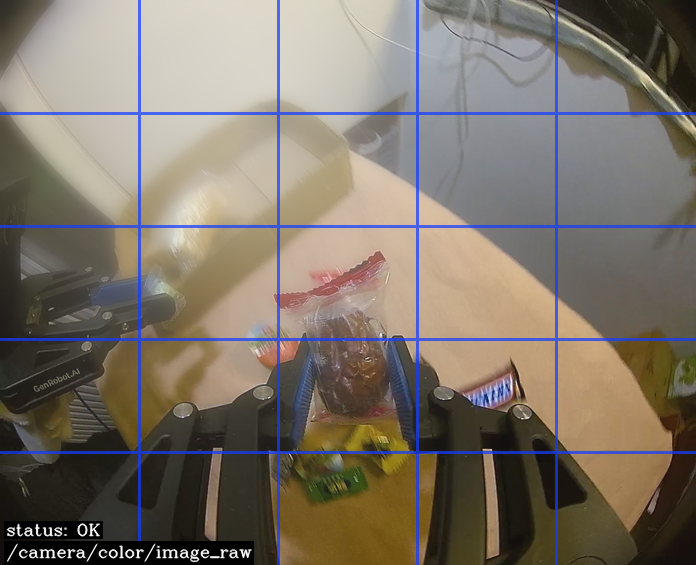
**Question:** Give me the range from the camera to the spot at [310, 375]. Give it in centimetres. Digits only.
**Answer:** 9.6

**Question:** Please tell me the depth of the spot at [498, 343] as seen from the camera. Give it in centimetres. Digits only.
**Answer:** 20.1

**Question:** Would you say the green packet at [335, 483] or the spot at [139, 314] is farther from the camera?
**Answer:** green packet at [335, 483]

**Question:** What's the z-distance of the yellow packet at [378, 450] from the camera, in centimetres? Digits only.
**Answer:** 17.4

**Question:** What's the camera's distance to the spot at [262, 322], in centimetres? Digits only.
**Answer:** 23.1

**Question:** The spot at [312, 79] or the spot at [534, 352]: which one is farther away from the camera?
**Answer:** spot at [312, 79]

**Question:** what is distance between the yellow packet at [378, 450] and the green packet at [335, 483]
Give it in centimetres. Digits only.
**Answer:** 4.7

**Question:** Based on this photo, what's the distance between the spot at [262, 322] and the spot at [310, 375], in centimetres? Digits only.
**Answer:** 14.9

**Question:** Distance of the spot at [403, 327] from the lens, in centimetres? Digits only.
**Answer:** 21.7

